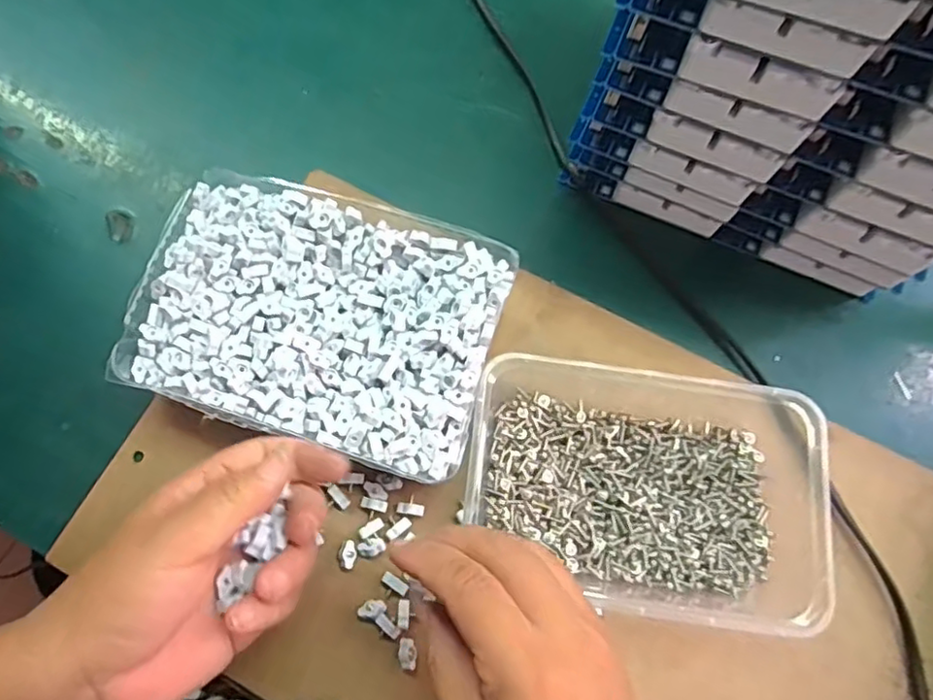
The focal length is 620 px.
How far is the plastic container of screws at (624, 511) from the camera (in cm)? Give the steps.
Endpoints: (467, 467), (832, 521)
Real size ~ 18.4 cm
Size in the image = sqrt((832 - 467)**2 + (521 - 467)**2) = 369 px
Depth = focal length * real size / size in the image = 620 * 18.4 / 369 = 30.9 cm
